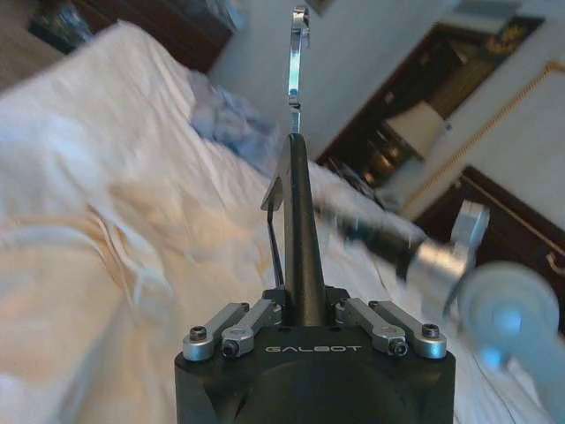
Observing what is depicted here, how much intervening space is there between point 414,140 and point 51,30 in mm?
2567

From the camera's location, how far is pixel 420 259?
0.407m

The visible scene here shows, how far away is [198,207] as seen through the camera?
678 millimetres

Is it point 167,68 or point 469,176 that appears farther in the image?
point 469,176

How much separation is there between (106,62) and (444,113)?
8.517 ft

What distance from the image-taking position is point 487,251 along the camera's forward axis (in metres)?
2.001

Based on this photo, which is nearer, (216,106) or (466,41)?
(216,106)

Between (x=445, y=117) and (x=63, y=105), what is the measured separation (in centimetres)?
279.2

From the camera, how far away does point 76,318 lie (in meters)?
0.340

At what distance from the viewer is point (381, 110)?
146.96 inches

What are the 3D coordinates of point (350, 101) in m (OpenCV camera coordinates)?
(0.720, -1.256, 3.769)

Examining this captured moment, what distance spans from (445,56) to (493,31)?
69.0 cm

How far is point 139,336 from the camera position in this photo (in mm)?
399

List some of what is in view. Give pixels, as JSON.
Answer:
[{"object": "clothes hanger", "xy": [295, 75]}]

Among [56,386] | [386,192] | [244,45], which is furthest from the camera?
[244,45]

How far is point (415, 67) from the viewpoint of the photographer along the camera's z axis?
355.3cm

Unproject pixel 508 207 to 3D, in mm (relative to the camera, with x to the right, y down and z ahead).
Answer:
(1297, -56, 2005)

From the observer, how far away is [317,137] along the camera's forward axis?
3.931m
